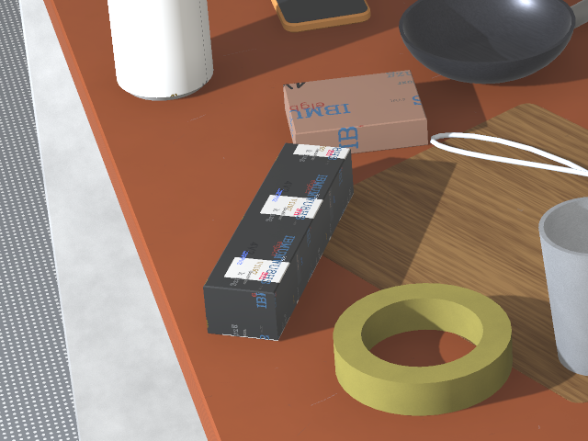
- 3D distance between the bowl @ x=486, y=37 and the box @ x=278, y=242: 0.37 m
- depth to the box @ x=278, y=242: 1.69 m
- larger camera distance the spot at x=16, y=326 or the bowl @ x=486, y=37: The spot at x=16, y=326
- the spot at x=586, y=6 depth: 1.99 m
- the spot at x=304, y=248 depth value: 1.69 m
- the spot at x=348, y=70-the spot at x=459, y=417 closer to camera: The spot at x=459, y=417
